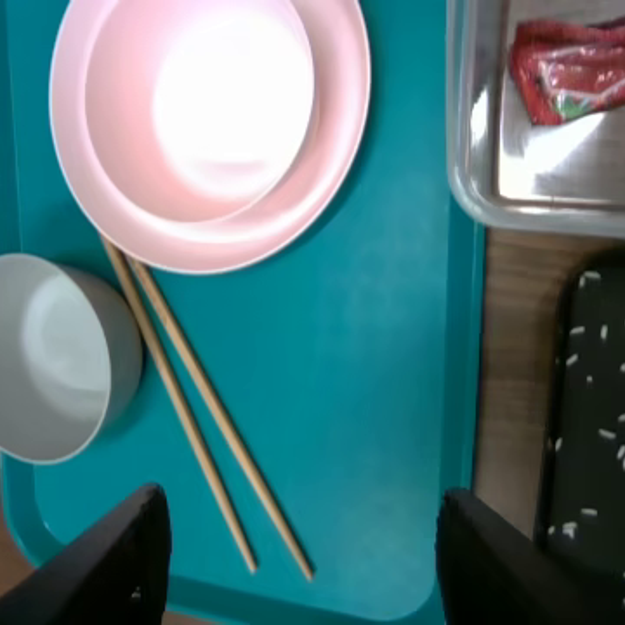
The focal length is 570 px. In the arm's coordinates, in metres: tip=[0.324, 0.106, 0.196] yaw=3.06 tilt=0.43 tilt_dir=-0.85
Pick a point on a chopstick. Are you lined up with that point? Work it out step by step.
Chopstick: at (144, 323)
Going straight down, the gripper lands at: (428, 327)
Error right in the picture ≈ -0.165 m
Error up in the picture ≈ -0.006 m
Picture right, in the arm's axes = (cos(yaw), sin(yaw)) = (cos(3.06), sin(3.06)) = (-0.997, 0.082)
Picture up, in the arm's axes = (-sin(yaw), cos(yaw)) = (-0.082, -0.997)
Move = error right × picture right + error up × picture up = -0.165 × (-0.997, 0.082) + (-0.006) × (-0.082, -0.997) = (0.165, -0.008) m
Goal = tip + move = (0.324, 0.106) + (0.165, -0.008) = (0.489, 0.098) m
Length of the move = √(0.165² + (-0.008)²) = 0.165 m
Lined up (within 0.02 m)? 0.165 ≥ 0.02, so no
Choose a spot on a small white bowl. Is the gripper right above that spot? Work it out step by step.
Small white bowl: at (46, 348)
Going straight down, the gripper lands at: (428, 327)
Error right in the picture ≈ -0.245 m
Error up in the picture ≈ -0.028 m
Picture right, in the arm's axes = (cos(yaw), sin(yaw)) = (cos(3.06), sin(3.06)) = (-0.997, 0.082)
Picture up, in the arm's axes = (-sin(yaw), cos(yaw)) = (-0.082, -0.997)
Move = error right × picture right + error up × picture up = -0.245 × (-0.997, 0.082) + (-0.028) × (-0.082, -0.997) = (0.247, 0.008) m
Goal = tip + move = (0.324, 0.106) + (0.247, 0.008) = (0.571, 0.114) m
Length of the move = √(0.247² + 0.008²) = 0.247 m
Lined up (within 0.02 m)? 0.247 ≥ 0.02, so no
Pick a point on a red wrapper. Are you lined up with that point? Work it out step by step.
Red wrapper: at (585, 68)
Going straight down, the gripper lands at: (428, 327)
Error right in the picture ≈ 0.064 m
Error up in the picture ≈ 0.116 m
Picture right, in the arm's axes = (cos(yaw), sin(yaw)) = (cos(3.06), sin(3.06)) = (-0.997, 0.082)
Picture up, in the arm's axes = (-sin(yaw), cos(yaw)) = (-0.082, -0.997)
Move = error right × picture right + error up × picture up = 0.064 × (-0.997, 0.082) + 0.116 × (-0.082, -0.997) = (-0.073, -0.110) m
Goal = tip + move = (0.324, 0.106) + (-0.073, -0.110) = (0.251, -0.004) m
Length of the move = √((-0.073)² + (-0.110)²) = 0.132 m
Lined up (within 0.02 m)? 0.132 ≥ 0.02, so no
